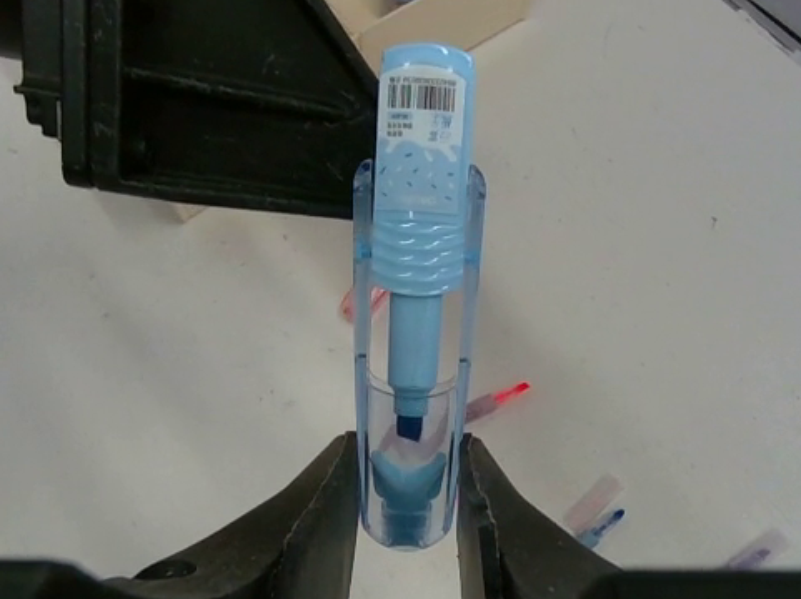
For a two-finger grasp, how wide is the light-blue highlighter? around 2.5cm
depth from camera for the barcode around 12.6cm
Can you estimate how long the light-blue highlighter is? around 10.4cm
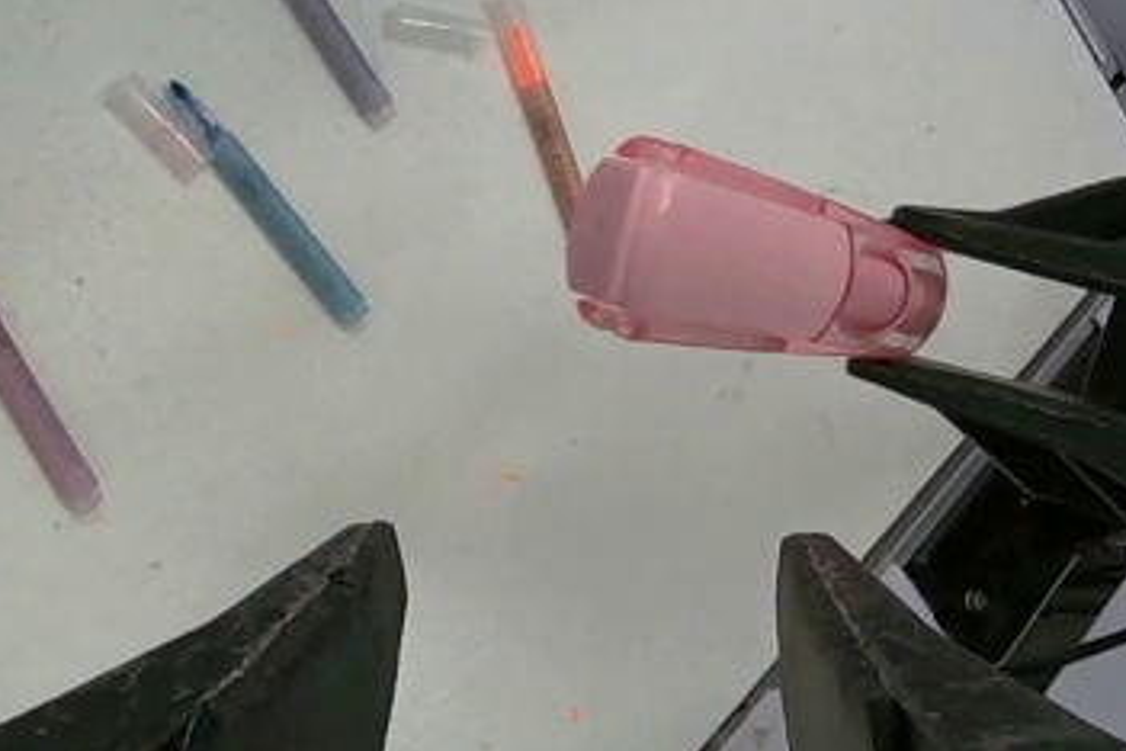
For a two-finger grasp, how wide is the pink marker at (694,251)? around 2.4cm
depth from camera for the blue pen around 45.5cm
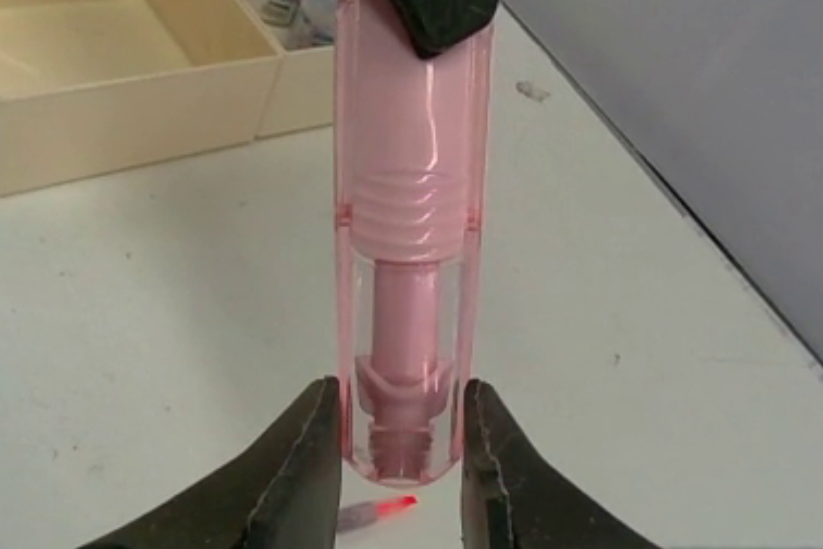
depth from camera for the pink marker around 13.9cm
